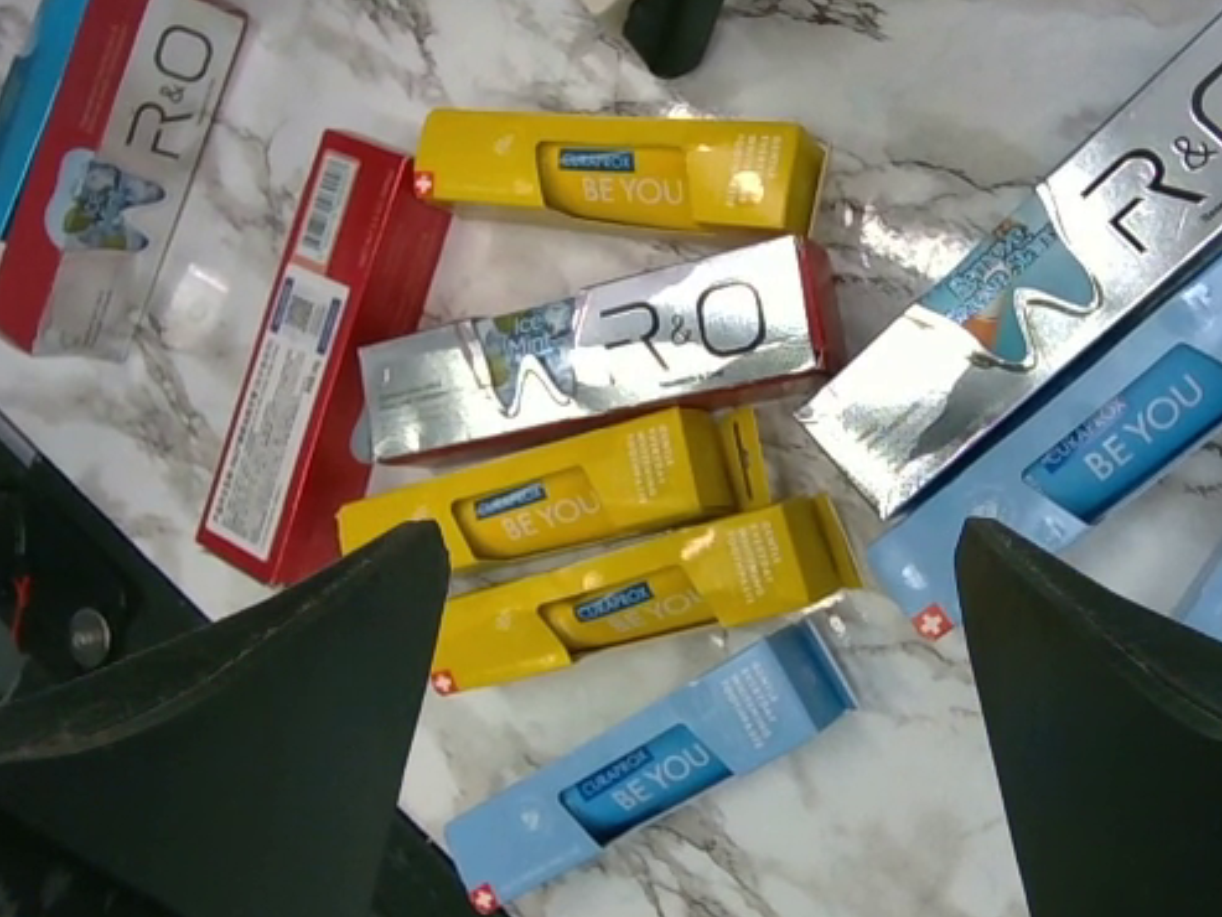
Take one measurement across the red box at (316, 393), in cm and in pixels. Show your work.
Real size ≈ 18.4 cm
Edges: (259, 576), (394, 151)
Apparent size = sqrt((394 - 259)^2 + (576 - 151)^2) = 446 px
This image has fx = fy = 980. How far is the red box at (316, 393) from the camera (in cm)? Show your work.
Distance = focal length * real size / apparent size = 980 * 18.4 / 446 = 40.4 cm
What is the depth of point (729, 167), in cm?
33.4
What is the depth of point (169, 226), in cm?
48.2
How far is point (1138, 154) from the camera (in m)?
0.281
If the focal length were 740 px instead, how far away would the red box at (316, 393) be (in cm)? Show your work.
Distance = focal length * real size / apparent size = 740 * 18.4 / 446 = 30.5 cm
